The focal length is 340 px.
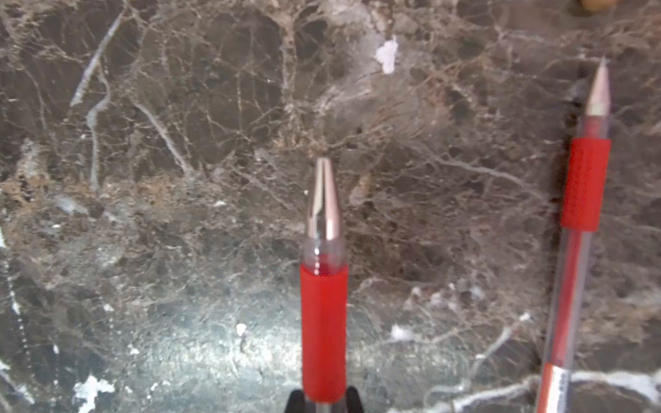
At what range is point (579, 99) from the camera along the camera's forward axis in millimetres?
122

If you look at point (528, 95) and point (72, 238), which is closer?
point (528, 95)

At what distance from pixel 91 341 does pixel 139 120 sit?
0.098 m

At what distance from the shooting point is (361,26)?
0.125 m

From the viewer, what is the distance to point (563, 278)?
125mm

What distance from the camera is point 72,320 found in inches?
6.12

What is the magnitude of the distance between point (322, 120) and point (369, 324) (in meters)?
0.078

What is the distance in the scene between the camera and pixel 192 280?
0.481ft

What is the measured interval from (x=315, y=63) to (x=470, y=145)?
0.065 metres

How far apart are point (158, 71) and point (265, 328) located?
0.359ft

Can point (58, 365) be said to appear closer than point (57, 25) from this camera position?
No

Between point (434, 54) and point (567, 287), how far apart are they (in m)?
0.091

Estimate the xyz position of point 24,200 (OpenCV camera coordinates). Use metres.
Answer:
(-0.139, -0.003, 0.150)

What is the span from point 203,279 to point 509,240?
0.123 m

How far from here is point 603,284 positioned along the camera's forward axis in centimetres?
13.0

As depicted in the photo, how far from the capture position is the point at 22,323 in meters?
0.159

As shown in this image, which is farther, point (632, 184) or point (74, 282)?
point (74, 282)

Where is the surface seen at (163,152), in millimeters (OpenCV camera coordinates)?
(-70, -21, 140)

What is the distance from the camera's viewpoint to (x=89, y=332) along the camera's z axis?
15.5 cm

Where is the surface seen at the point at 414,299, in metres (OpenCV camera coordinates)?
(0.033, 0.034, 0.138)

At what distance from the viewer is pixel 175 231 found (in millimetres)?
144
